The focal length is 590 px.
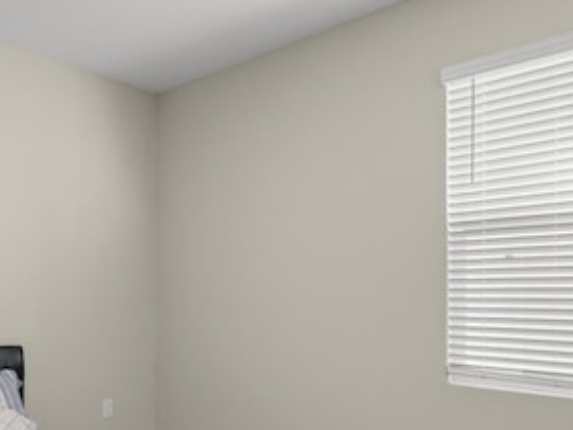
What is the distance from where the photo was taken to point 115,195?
403cm

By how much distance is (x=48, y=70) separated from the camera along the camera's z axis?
12.0ft

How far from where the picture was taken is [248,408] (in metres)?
3.67

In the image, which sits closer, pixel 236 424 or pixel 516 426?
pixel 516 426

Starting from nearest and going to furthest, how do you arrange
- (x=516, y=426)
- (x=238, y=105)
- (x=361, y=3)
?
(x=516, y=426)
(x=361, y=3)
(x=238, y=105)

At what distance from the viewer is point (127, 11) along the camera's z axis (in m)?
3.16

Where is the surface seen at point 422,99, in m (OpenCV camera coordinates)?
(0.62, -0.54, 3.25)

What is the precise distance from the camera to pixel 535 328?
2.83 metres

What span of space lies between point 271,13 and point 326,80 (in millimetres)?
493

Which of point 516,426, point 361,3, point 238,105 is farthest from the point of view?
point 238,105

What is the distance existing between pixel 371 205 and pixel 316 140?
52cm

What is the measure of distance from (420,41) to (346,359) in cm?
164

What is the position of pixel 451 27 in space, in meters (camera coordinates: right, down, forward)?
(0.72, -0.85, 3.20)

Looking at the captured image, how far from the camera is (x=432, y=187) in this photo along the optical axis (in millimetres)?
3173

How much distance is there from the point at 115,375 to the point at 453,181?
2.40 metres

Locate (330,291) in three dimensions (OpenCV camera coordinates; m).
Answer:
(0.22, 0.44, 3.44)

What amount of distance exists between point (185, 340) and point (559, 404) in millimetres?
2231

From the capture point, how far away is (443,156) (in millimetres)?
3159

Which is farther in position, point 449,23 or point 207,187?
point 207,187

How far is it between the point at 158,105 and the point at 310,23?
1406 mm

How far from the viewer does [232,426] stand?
3.72 meters

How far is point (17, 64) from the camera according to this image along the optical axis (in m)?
3.46
